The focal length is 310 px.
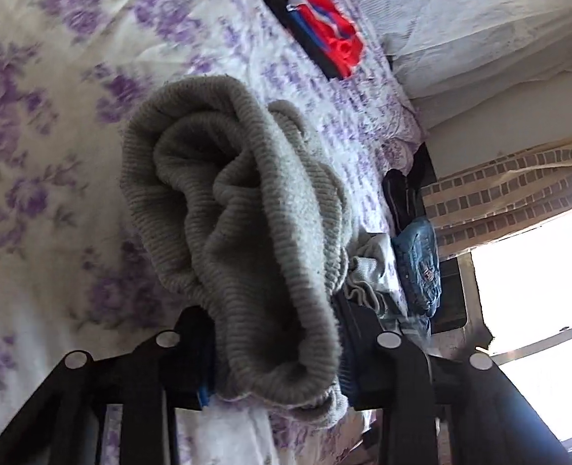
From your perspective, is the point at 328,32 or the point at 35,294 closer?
the point at 35,294

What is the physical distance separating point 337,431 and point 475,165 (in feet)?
3.85

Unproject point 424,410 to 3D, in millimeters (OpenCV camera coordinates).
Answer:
(29, 37, 53)

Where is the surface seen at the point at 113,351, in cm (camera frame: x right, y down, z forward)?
(-7.0, 5.1, 10.8)

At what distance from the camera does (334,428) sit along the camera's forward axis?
276 millimetres

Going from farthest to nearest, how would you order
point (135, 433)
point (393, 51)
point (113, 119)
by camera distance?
point (393, 51)
point (113, 119)
point (135, 433)

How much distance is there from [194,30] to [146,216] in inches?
7.39

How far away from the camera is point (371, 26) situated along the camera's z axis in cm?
69.4

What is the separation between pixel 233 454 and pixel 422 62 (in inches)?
41.72

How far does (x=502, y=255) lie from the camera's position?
111.1 centimetres

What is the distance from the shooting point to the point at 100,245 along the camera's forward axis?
116mm

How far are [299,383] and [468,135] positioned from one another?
53.22 inches

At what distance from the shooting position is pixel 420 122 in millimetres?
1105

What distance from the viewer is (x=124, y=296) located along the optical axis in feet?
0.40

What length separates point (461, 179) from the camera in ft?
3.17

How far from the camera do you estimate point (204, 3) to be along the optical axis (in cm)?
21.4

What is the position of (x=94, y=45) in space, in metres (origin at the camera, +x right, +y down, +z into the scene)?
(-0.103, -0.097, 0.121)

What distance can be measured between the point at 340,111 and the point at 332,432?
58.4 centimetres

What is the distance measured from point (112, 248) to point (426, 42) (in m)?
0.98

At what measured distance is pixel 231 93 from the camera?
7.6 cm

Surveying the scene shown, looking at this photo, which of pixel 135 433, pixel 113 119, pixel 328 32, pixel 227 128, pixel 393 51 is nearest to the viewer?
pixel 135 433

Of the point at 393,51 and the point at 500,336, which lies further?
the point at 500,336

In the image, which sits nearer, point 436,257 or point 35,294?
point 35,294
